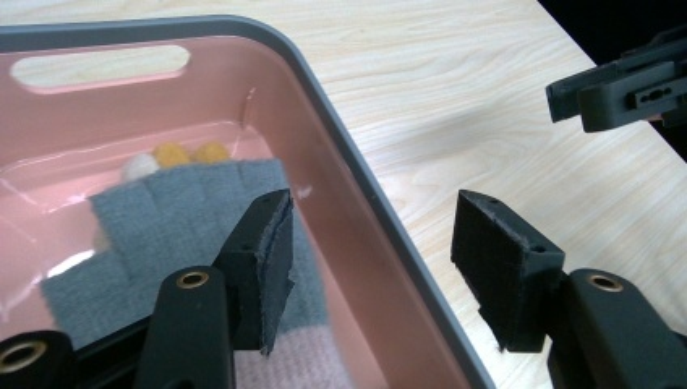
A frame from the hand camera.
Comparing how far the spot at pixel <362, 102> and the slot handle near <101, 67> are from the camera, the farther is the spot at pixel <362, 102>.
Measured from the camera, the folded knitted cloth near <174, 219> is 6.6 inches away.
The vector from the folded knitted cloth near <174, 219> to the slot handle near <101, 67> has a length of 7.0 inches.
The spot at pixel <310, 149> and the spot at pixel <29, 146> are 6.5 inches apart.
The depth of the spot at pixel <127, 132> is 9.2 inches.
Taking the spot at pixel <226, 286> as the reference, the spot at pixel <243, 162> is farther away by 5.0 inches.
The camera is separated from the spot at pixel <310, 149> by 8.8 inches.
